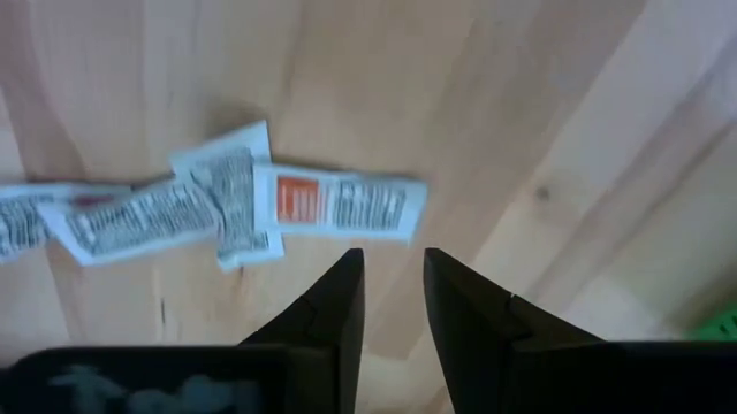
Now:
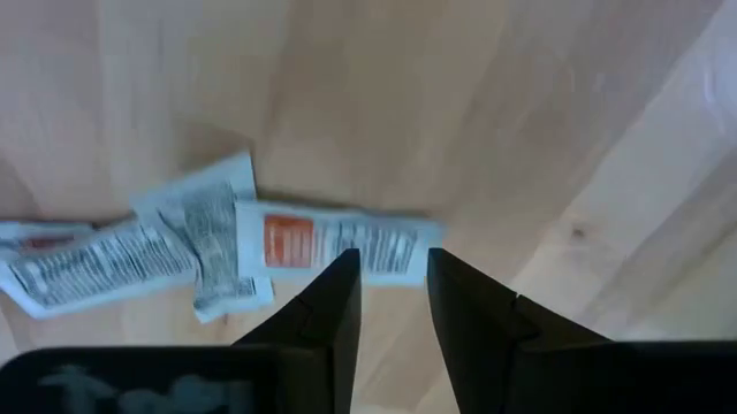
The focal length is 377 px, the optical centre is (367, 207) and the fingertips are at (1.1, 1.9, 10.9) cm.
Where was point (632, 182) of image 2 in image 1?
[587, 147]
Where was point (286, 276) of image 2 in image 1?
[294, 231]
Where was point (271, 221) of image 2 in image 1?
[283, 182]
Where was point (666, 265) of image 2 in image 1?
[618, 222]
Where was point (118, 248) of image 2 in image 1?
[152, 205]
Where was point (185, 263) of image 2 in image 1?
[208, 220]
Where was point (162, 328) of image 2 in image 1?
[188, 278]
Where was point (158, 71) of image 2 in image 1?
[191, 51]
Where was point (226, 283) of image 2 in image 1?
[243, 237]
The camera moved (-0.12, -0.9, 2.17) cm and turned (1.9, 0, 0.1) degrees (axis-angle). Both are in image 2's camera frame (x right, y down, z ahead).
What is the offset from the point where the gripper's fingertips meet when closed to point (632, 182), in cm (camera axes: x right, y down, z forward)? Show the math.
Match in image 1: (587, 147)
Lens distortion: small
Without the rotation = (587, 147) rotated by (-1.9, 0, -0.1) degrees = (586, 159)
Disparity in x = 586 - 632 = -46 px
Pixels from centre = 586 - 367 = 219 px
Depth = (focal length · move right - pixels from centre · move ahead) / disparity = (377 · (-0.12) - 219 · 2.17) / (-46) = (-45.24 - 475.23) / (-46) = -520.47 / (-46) = 11.3 cm
Right of the camera ≈ 8.1 cm
Down from the camera ≈ -0.7 cm
From the fingertips = (right, down, depth) - fingertips = (8.1, -0.7, 11.3) - (1.1, 1.9, 10.9) = (7.0, -2.6, 0.4) cm
Between the fingers? no
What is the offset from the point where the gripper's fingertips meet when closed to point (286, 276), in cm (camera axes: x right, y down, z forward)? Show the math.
Match in image 1: (294, 231)
Lens distortion: small
Without the rotation = (294, 231) rotated by (-1.9, 0, -0.1) degrees = (294, 244)
Disparity in y = 244 - 276 = -32 px
Pixels from centre = 244 - 207 = 37 px
Depth = (focal length · move down - pixels from centre · move ahead) / disparity = (377 · (-0.9) - 37 · 2.17) / (-32) = (-339.3 - 80.29) / (-32) = -419.59 / (-32) = 13.1 cm
Right of the camera = (x - centre x) · depth / focal length = (286 - 367) · 13.1 / 377 = -2.8 cm
Down from the camera = (y - centre y) · depth / focal length = (276 - 207) · 13.1 / 377 = 2.4 cm
From the fingertips = (right, down, depth) - fingertips = (-2.8, 2.4, 13.1) - (1.1, 1.9, 10.9) = (-3.9, 0.5, 2.2) cm
Between the fingers? no
